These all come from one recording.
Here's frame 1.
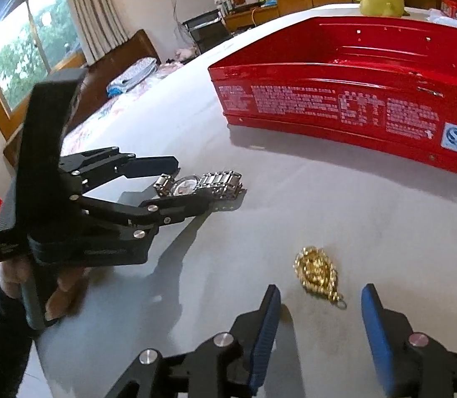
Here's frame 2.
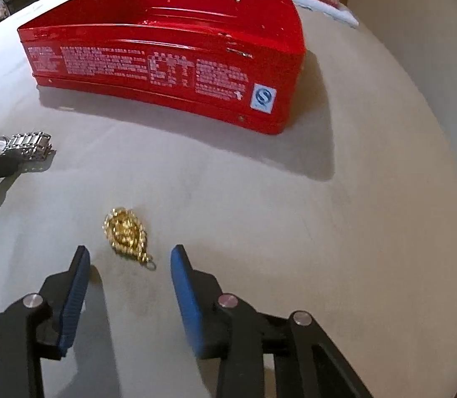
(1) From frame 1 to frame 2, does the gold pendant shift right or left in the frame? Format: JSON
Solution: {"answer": "left"}
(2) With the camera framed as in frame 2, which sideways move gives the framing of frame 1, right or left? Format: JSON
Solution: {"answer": "left"}
